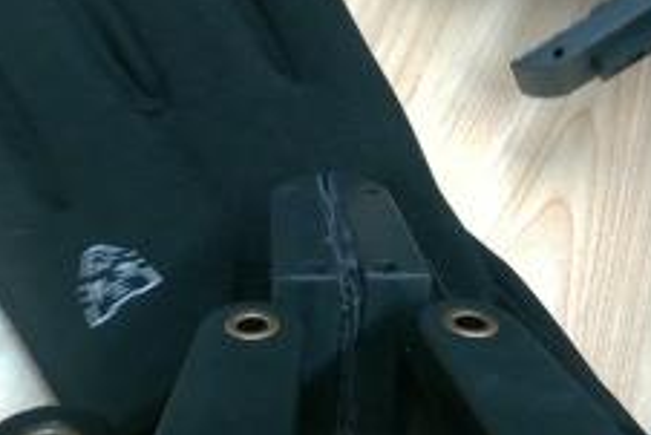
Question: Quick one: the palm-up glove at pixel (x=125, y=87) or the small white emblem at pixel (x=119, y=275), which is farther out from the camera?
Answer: the palm-up glove

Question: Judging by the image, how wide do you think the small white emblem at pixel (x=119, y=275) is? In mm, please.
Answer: 16mm

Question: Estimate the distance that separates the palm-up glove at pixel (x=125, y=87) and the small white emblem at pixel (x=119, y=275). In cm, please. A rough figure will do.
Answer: 6cm

